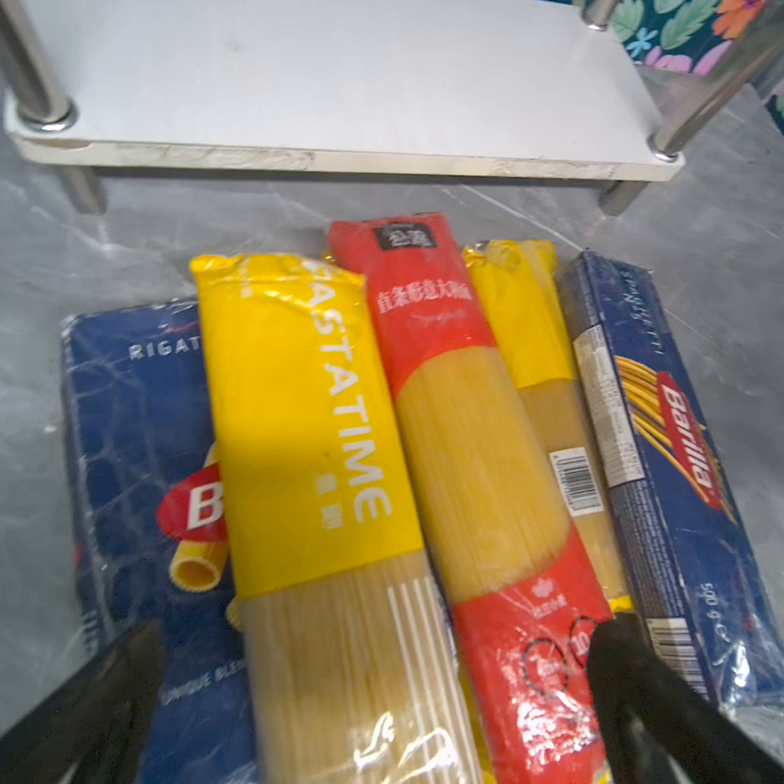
Prompt: Toward which side of the frame must the red bag at [483, 435] be moved to get to the blue Barilla box at [130, 420]? Say left or right.
Response: left

Prompt: On which side of the gripper does the yellow Pastatime bag at [307, 420] appear in the picture, right or left?
Response: left

Prompt: Does the blue Barilla bag at [673, 475] have to move left or right to be centred horizontally in the picture?
Response: left

Prompt: Would the gripper's fingertips stop short of the blue Barilla bag at [673, 475] on a forward move of 0.2m? True or false?
Response: false

